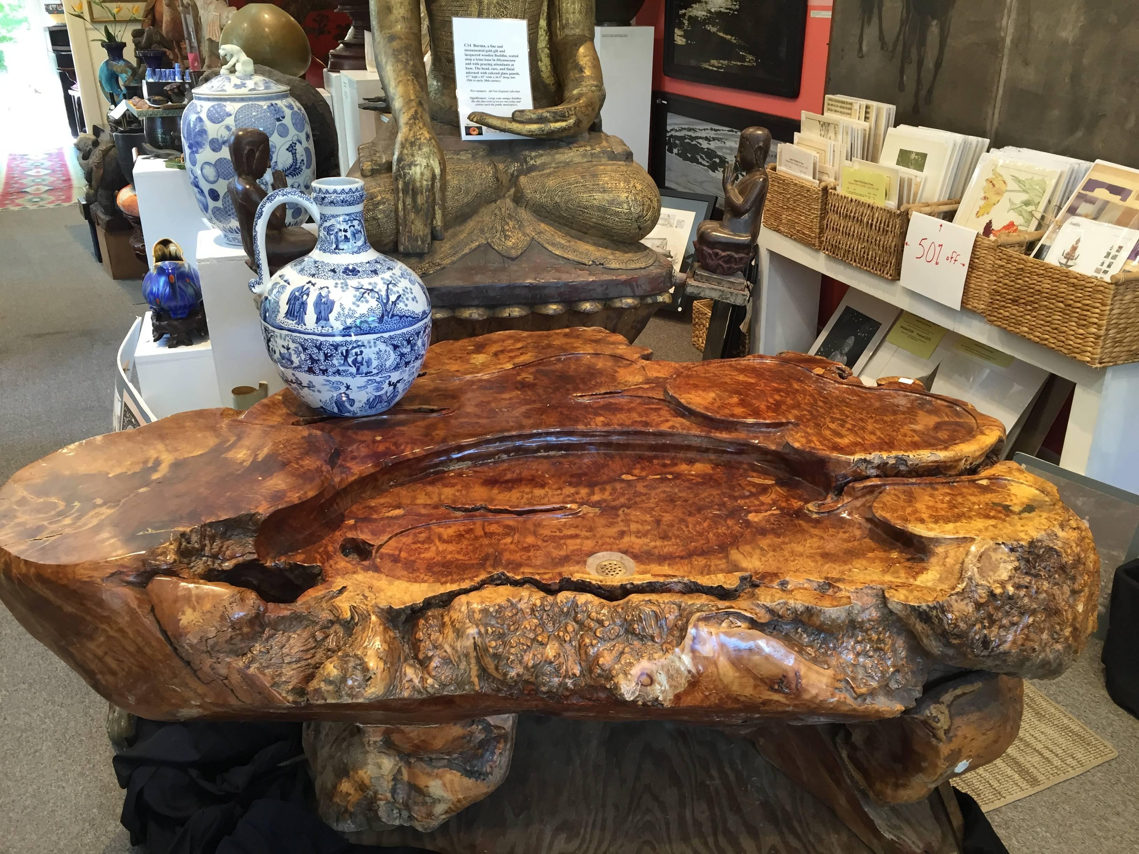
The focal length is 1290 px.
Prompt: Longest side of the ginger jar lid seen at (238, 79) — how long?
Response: 0.22 m

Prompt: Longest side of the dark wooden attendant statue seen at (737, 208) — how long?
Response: 0.32 m

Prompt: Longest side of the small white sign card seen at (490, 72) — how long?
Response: 0.26 m

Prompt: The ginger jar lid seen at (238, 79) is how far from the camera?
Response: 3.07 m

